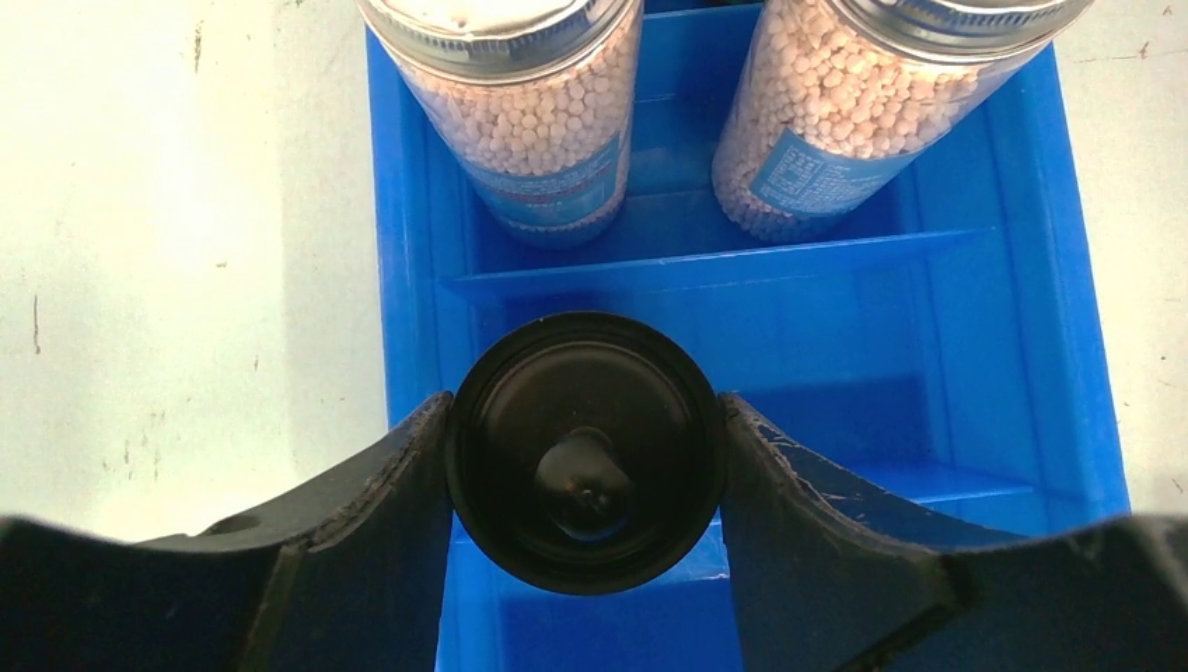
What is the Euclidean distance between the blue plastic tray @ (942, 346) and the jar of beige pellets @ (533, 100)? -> 7.4 inches
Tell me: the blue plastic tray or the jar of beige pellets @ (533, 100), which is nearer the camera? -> The jar of beige pellets
